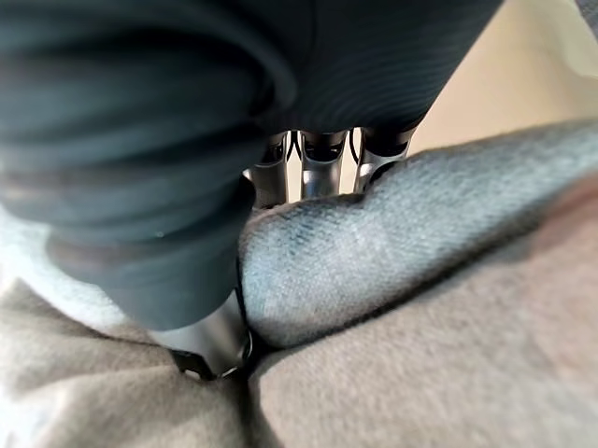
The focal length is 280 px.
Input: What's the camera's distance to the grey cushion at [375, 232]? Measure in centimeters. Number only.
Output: 7.2
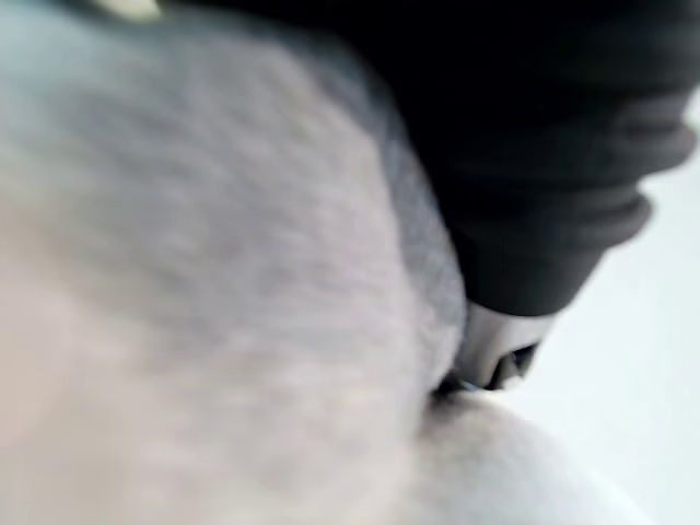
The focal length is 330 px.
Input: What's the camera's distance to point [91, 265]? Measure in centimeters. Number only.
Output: 7.5
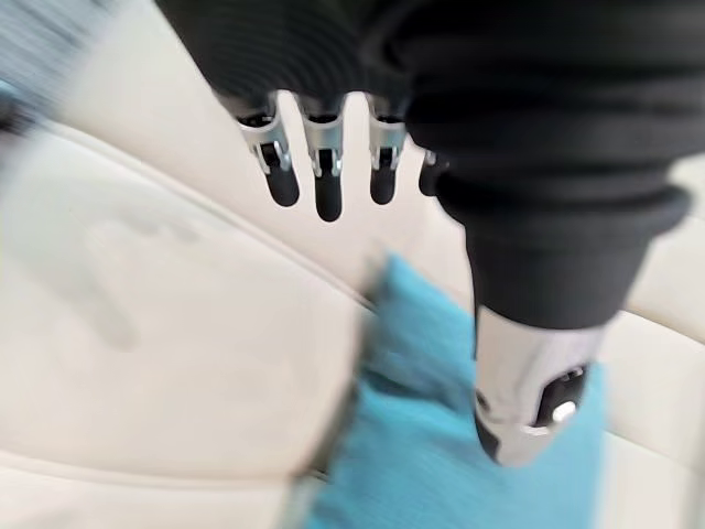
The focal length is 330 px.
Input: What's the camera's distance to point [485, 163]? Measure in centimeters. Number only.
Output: 6.3
